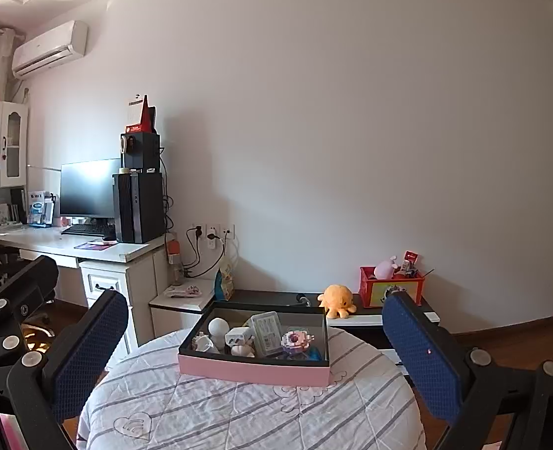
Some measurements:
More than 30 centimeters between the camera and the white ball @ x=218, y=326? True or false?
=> true
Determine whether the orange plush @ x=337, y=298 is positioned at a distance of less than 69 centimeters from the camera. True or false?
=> false
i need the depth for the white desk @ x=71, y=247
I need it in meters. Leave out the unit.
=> 1.354
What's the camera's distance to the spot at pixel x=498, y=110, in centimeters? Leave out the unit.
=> 147.4
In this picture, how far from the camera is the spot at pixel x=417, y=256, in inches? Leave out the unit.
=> 64.6
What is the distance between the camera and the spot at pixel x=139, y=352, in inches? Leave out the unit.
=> 22.4
